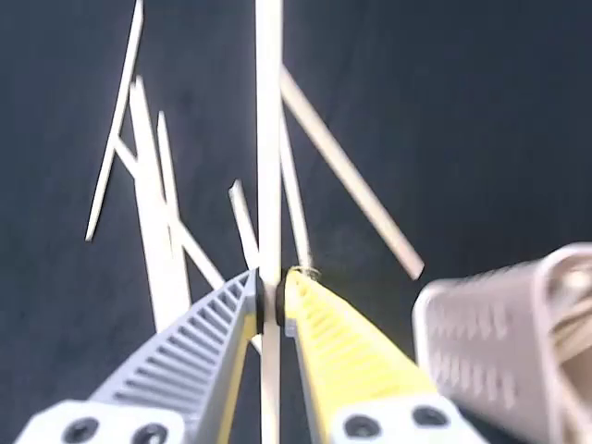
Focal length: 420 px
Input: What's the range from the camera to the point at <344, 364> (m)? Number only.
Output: 0.093
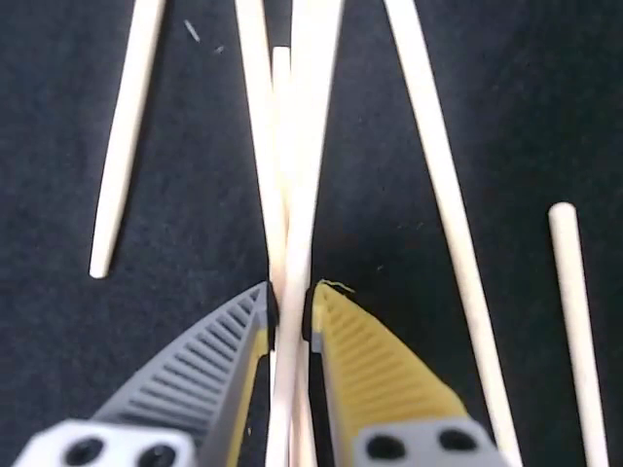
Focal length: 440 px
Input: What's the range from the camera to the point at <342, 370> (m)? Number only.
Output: 0.098
